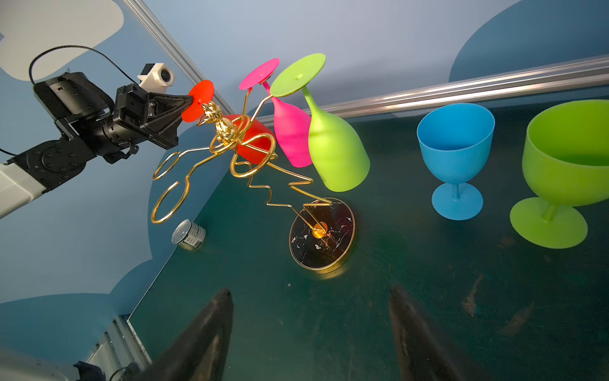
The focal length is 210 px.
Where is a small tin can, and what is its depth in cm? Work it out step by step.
Location: (189, 235)
Endpoints: (175, 228), (202, 244)
Size in the image = √((202 - 175)² + (244 - 228)²) = 31 px
Physical size ≈ 9.8 cm
Distance from the camera = focal length × physical size / size in the image = 210 × 9.8 / 31 = 66.4 cm
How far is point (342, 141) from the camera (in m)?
0.287
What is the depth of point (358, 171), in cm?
31.6
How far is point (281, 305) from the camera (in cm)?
42.4
